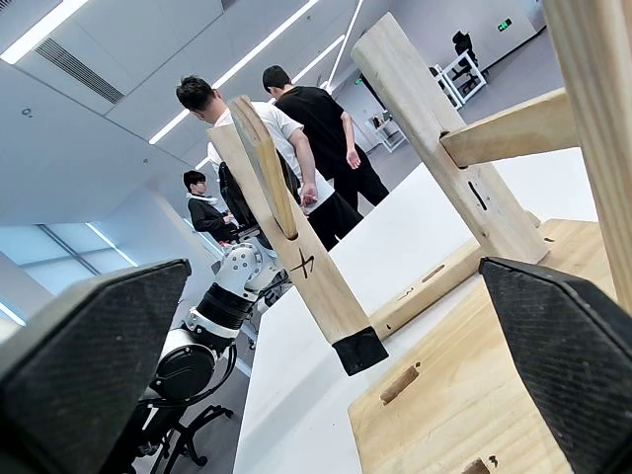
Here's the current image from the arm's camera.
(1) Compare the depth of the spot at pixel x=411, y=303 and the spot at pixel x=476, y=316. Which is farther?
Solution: the spot at pixel x=411, y=303
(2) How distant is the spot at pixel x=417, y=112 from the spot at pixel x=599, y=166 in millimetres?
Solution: ~145 mm
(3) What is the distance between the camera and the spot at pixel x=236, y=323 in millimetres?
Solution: ~382 mm
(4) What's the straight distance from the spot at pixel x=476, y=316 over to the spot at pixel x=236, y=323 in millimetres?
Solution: ~278 mm
